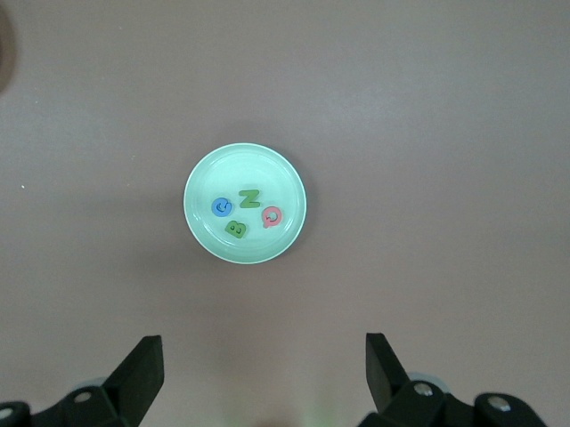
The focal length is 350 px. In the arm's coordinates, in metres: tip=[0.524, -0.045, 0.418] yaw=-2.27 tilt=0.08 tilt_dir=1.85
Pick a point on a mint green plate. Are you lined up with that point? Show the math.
Mint green plate: pixel (244, 193)
Spot straight below the gripper: (289, 204)
Error right in the picture ≈ -0.075 m
Error up in the picture ≈ 0.019 m
Picture right, in the arm's axes = (cos(yaw), sin(yaw)) = (cos(-2.27), sin(-2.27)) = (-0.644, -0.765)
Picture up, in the arm's axes = (-sin(yaw), cos(yaw)) = (0.765, -0.644)
Move = error right * picture right + error up * picture up = -0.075 * (-0.644, -0.765) + 0.019 * (0.765, -0.644) = (0.063, 0.045) m
Goal = tip + move = (0.524, -0.045) + (0.063, 0.045) = (0.587, 0.000) m
Length of the move = sqrt(0.063^2 + 0.045^2) = 0.077 m
Lined up (within 0.02 m)? 0.077 >= 0.02, so no
